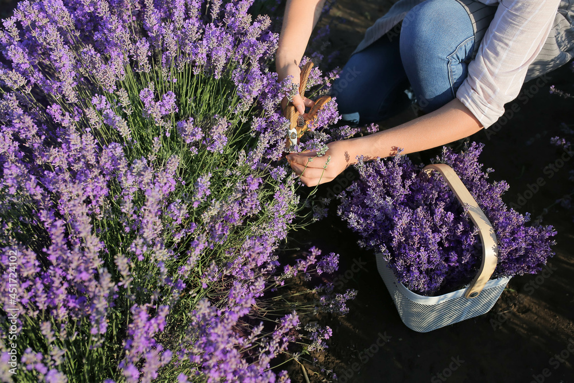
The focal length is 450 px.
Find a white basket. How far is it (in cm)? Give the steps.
Position in the image: (458, 299)
Opposite edges: (427, 331), (477, 204)
Size in pixels = sqrt((477 - 427)**2 + (331 - 204)**2) = 136 px
Real size ~ 24.4 cm
Depth = focal length * real size / size in pixels = 450 * 24.4 / 136 = 80.7 cm
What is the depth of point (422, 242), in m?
0.78
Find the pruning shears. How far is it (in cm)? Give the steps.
Position in the image: (298, 118)
Opposite edges: (291, 151), (311, 62)
Size in pixels = sqrt((311 - 291)**2 + (151 - 62)**2) = 91 px
Real size ~ 15.8 cm
Depth = focal length * real size / size in pixels = 450 * 15.8 / 91 = 78.1 cm
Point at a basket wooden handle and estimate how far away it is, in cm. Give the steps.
Position in the image: (479, 222)
Opposite edges: (444, 163), (489, 278)
Size in pixels = sqrt((489 - 444)**2 + (278 - 163)**2) = 123 px
Real size ~ 20.3 cm
Depth = focal length * real size / size in pixels = 450 * 20.3 / 123 = 74.3 cm
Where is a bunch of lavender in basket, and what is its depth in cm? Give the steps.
Position in the image: (439, 222)
Opposite edges: (341, 196), (553, 253)
Size in pixels = sqrt((553 - 341)**2 + (253 - 196)**2) = 220 px
Real size ~ 39.6 cm
Depth = focal length * real size / size in pixels = 450 * 39.6 / 220 = 81.0 cm
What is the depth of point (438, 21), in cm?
86.0
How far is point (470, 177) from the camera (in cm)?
88.4
